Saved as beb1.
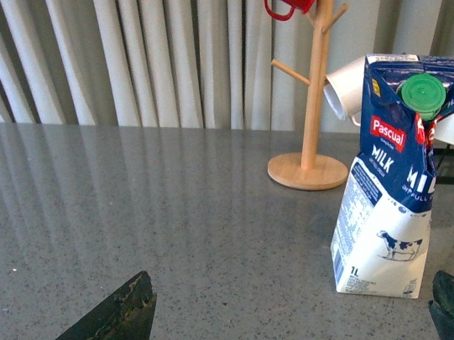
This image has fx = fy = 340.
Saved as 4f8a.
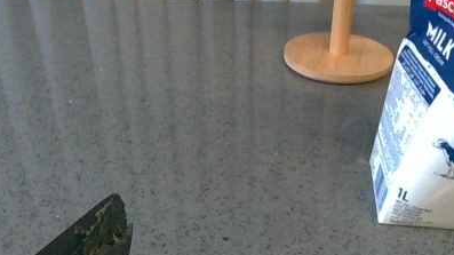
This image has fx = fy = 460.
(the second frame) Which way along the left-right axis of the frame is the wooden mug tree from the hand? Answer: Right
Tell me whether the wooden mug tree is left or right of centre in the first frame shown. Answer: Right
